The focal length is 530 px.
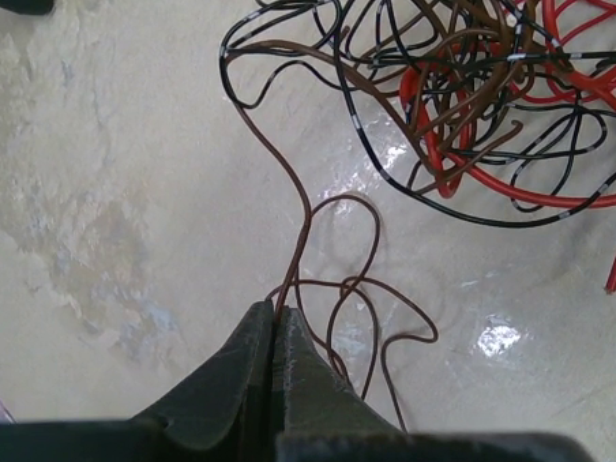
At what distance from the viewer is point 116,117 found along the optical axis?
27.2cm

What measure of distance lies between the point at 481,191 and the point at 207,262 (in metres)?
0.136

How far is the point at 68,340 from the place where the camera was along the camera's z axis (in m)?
0.318

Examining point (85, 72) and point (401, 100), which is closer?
point (401, 100)

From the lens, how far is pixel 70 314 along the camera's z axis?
312 mm

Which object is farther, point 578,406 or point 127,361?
point 127,361

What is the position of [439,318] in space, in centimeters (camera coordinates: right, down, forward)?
(5.6, 3.7, 22.7)

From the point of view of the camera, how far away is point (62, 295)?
12.29 inches

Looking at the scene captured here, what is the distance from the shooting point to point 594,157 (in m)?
0.192

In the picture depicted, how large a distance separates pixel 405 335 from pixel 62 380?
0.221 metres

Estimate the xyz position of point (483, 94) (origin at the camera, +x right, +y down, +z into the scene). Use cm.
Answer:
(5.5, -4.3, 16.8)

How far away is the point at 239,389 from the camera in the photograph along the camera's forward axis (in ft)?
0.285

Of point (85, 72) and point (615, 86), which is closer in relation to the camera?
point (615, 86)

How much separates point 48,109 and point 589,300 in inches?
11.03

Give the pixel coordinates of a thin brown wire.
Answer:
[311, 214]

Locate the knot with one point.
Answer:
[474,74]

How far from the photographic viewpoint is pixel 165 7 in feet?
0.814

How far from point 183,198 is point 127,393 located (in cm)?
12.5

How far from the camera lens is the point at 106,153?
0.279 metres
